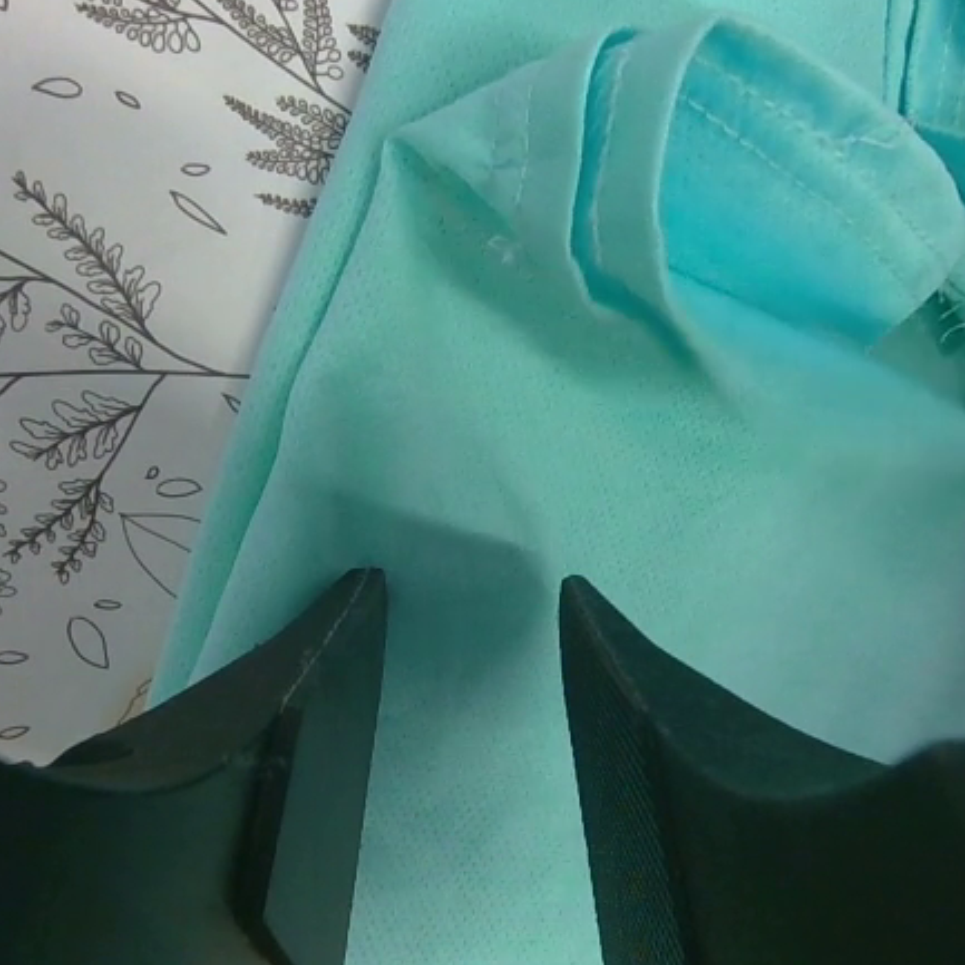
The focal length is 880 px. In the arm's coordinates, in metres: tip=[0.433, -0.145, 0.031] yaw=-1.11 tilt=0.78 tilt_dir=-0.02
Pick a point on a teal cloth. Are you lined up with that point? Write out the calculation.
Teal cloth: at (745, 288)
Going straight down, the gripper lands at: (460, 589)
Error right in the image ≈ 0.049 m
Error up in the image ≈ 0.051 m
Image right, in the arm's axes = (cos(yaw), sin(yaw)) = (cos(-1.11), sin(-1.11)) = (0.445, -0.896)
Image up, in the arm's axes = (-sin(yaw), cos(yaw)) = (0.896, 0.445)
Move = error right × image right + error up × image up = 0.049 × (0.445, -0.896) + 0.051 × (0.896, 0.445) = (0.068, -0.021) m
Target = tip + move = (0.433, -0.145) + (0.068, -0.021) = (0.501, -0.166) m
Length of the move = √(0.068² + (-0.021)²) = 0.071 m
Lined up (within 0.02 m)? 0.071 ≥ 0.02, so no
